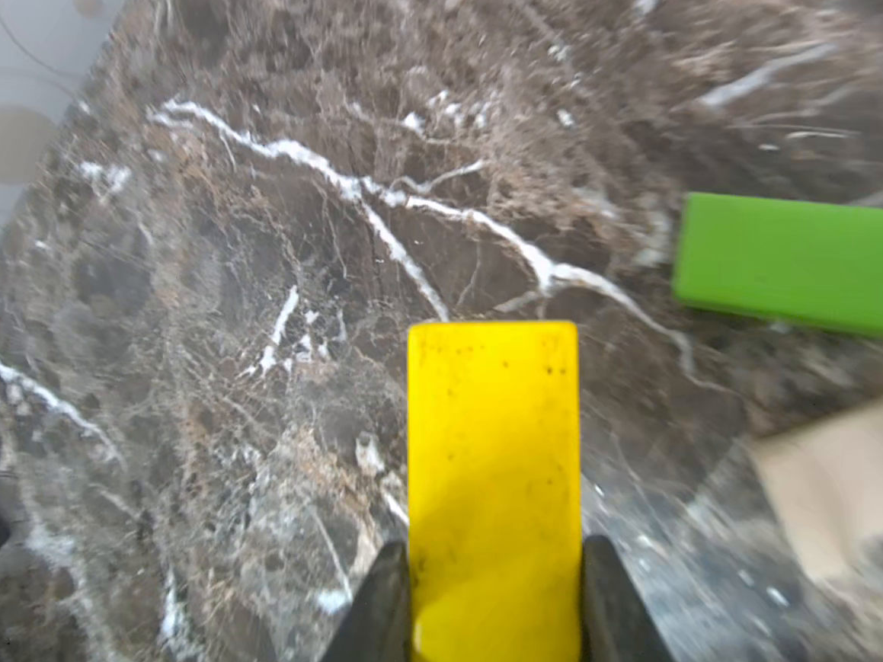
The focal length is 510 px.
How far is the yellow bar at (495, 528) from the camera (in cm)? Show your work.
Physical size ≈ 2.8 cm
Opposite edges: (409, 530), (579, 528)
Size in pixels = √((579 − 409)² + (530 − 528)²) = 170 px
Distance from the camera = focal length × physical size / size in pixels = 510 × 2.8 / 170 = 8.4 cm
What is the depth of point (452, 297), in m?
0.209
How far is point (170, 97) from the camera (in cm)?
28.8
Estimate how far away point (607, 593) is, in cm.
7.8
